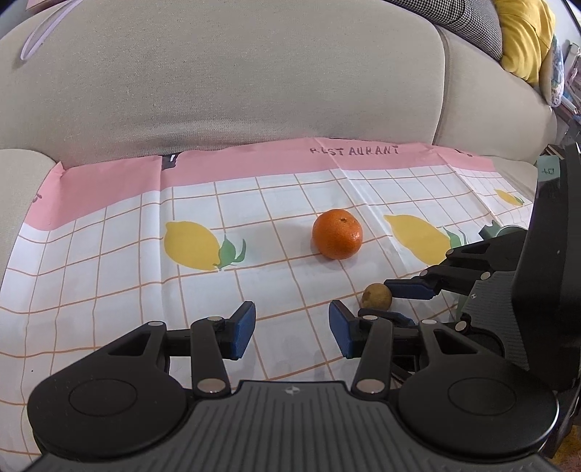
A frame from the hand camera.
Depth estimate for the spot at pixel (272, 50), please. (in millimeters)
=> 325 mm
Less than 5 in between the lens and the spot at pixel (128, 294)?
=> no
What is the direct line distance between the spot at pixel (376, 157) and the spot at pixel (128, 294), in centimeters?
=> 37.9 cm
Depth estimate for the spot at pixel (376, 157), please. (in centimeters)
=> 39.5 cm
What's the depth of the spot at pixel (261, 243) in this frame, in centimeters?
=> 25.4 cm
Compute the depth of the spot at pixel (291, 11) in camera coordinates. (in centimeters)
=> 29.9 cm
